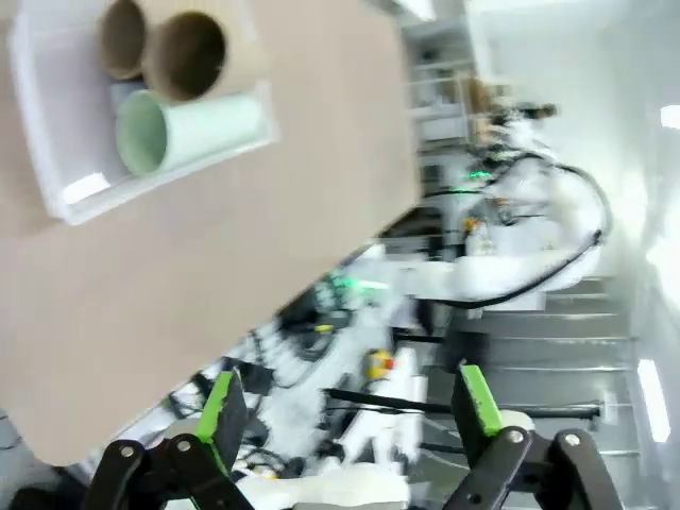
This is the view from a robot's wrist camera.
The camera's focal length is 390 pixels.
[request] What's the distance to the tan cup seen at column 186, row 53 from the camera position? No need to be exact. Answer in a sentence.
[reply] The scene depth at the tan cup seen at column 186, row 53 is 0.31 m.
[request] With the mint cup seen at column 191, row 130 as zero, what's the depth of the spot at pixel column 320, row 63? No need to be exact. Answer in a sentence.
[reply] The spot at pixel column 320, row 63 sits deeper in the scene than the mint cup seen at column 191, row 130, by 0.33 m.
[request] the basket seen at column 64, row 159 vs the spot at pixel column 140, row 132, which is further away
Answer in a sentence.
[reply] Seen from the camera, of the basket seen at column 64, row 159 and the spot at pixel column 140, row 132 the further one is the spot at pixel column 140, row 132.
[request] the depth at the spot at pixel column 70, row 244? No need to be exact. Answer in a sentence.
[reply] The estimated depth of the spot at pixel column 70, row 244 from the camera is 0.31 m.
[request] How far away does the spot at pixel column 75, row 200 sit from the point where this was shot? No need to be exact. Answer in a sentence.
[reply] The depth of the spot at pixel column 75, row 200 is 0.31 m.
